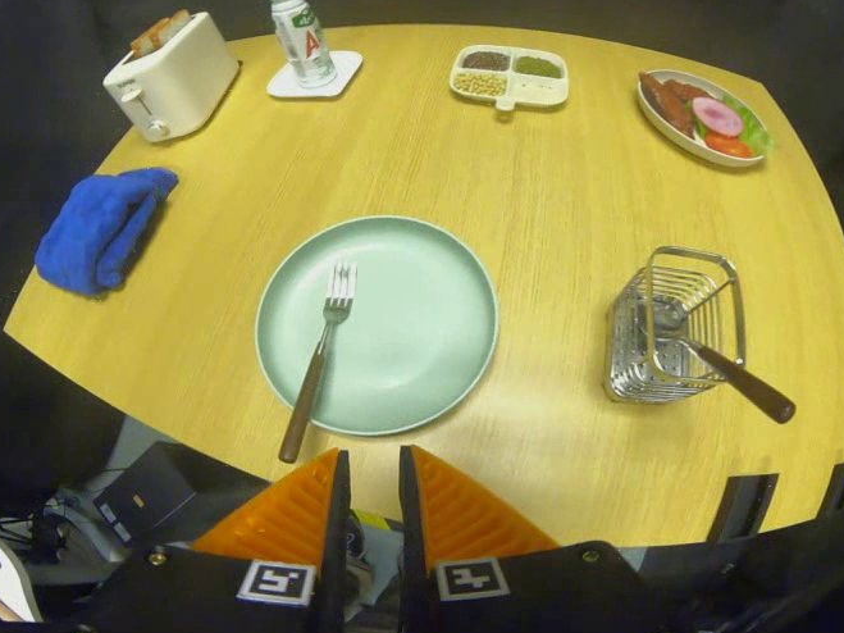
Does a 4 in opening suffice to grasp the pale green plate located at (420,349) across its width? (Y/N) N
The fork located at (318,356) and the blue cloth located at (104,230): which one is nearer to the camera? The fork
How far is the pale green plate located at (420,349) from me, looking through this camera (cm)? Approximately 34.1 cm
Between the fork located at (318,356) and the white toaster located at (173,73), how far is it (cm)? Approximately 51.6 cm
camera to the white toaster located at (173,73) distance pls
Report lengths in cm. Approximately 49.0 cm
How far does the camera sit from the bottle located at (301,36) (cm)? Approximately 47.8 cm
